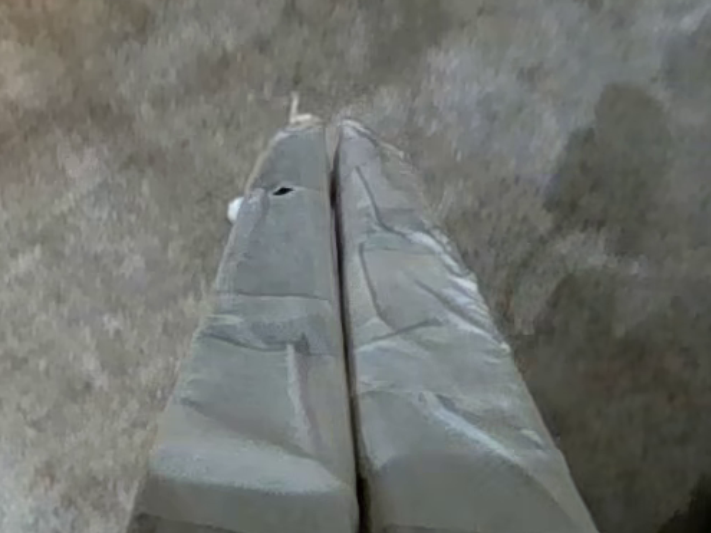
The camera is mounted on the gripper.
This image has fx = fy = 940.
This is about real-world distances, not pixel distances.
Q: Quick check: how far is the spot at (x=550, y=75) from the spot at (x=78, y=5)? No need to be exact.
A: 11 inches
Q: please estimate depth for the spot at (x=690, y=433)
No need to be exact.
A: 24 inches
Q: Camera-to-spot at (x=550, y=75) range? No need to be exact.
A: 23 inches
